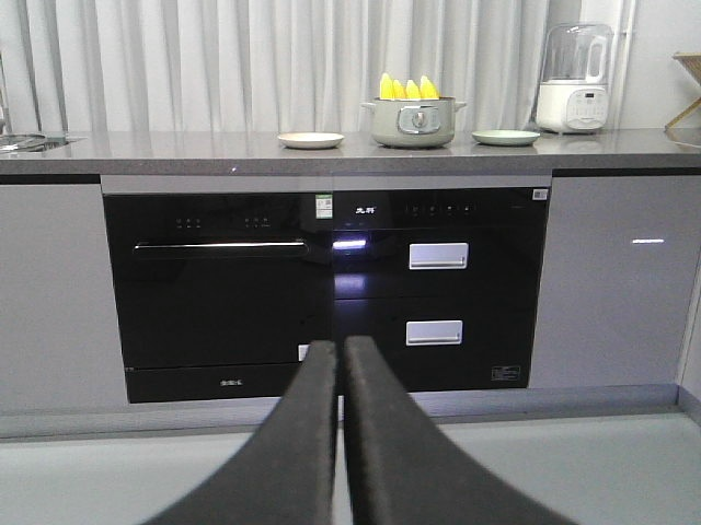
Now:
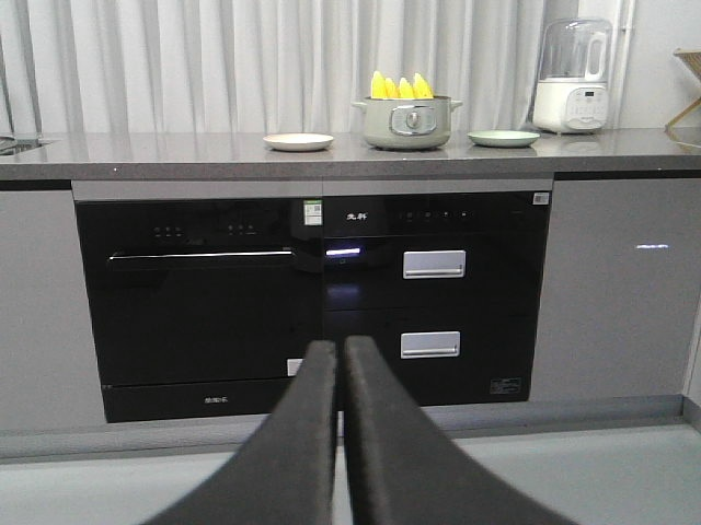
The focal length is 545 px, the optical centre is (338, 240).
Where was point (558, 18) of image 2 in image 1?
[560, 22]
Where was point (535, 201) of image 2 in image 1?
[534, 197]
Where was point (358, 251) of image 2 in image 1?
[364, 243]
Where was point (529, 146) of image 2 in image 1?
[531, 144]
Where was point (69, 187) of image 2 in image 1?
[98, 181]
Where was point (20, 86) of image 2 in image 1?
[47, 87]
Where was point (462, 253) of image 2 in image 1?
[465, 245]
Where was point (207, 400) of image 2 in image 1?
[223, 383]
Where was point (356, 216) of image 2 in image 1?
[364, 209]
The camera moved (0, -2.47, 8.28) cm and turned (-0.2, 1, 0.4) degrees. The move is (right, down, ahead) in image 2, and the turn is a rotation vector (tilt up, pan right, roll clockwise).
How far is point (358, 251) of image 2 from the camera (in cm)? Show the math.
In image 1: (364, 243)
Lens distortion: small
Corrected for the turn = (364, 243) rotated by (0.2, -1, -0.4) degrees = (354, 241)
Disparity in y = 241 - 251 = -10 px
Pixels from centre = 241 - 240 = 1 px
Depth = (focal length · move down - pixels from centre · move ahead) / disparity = (545 · (-2.47) - 1 · 8.28) / (-10) = (-1346.15 - 8.28) / (-10) = -1354.43 / (-10) = 135.4 cm
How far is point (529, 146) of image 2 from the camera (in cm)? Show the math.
In image 1: (531, 144)
Lens distortion: small
Corrected for the turn = (531, 144) rotated by (0.2, -1, -0.4) degrees = (520, 141)
Disparity in x = 520 - 529 = -9 px, too small to triangulate
Depth by eye ≈ 151.9 cm
